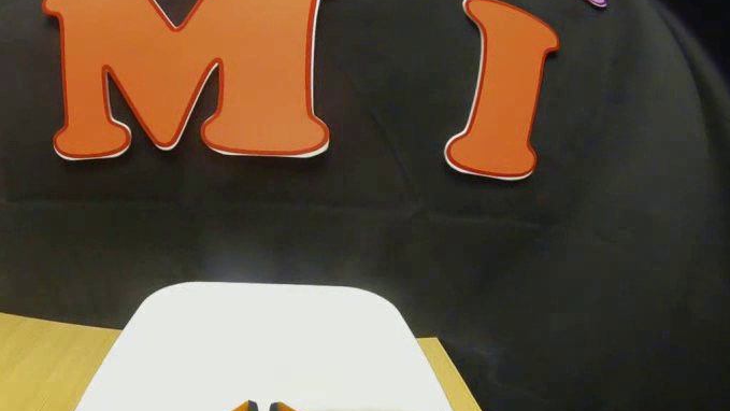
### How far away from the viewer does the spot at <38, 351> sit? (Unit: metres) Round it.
0.34 metres.

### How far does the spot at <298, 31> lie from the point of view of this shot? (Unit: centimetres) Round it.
32 centimetres.

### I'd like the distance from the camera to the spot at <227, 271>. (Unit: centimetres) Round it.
45 centimetres.

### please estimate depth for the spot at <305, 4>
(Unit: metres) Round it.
0.31 metres.

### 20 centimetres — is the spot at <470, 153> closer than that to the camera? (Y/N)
N.

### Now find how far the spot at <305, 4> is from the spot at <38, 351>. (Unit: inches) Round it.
29 inches.

